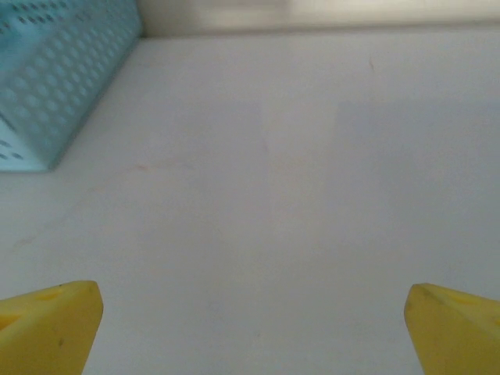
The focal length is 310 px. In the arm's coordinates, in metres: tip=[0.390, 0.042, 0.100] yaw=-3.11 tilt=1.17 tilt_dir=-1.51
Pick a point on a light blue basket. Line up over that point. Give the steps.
Light blue basket: pixel (65, 47)
Going straight down, the gripper lands at: (265, 358)
Offset right in the image ≈ -0.175 m
Offset up in the image ≈ 0.244 m
Image right, in the arm's axes = (cos(yaw), sin(yaw)) = (cos(-3.11), sin(-3.11)) = (-1.000, -0.032)
Image up, in the arm's axes = (-sin(yaw), cos(yaw)) = (0.032, -1.000)
Move = offset right * image right + offset up * image up = -0.175 * (-1.000, -0.032) + 0.244 * (0.032, -1.000) = (0.183, -0.238) m
New position = tip + move = (0.390, 0.042) + (0.183, -0.238) = (0.573, -0.196) m
Distance to move = sqrt(0.183^2 + (-0.238)^2) = 0.300 m
Lined up already (within 0.02 m)? 0.300 >= 0.02, so no
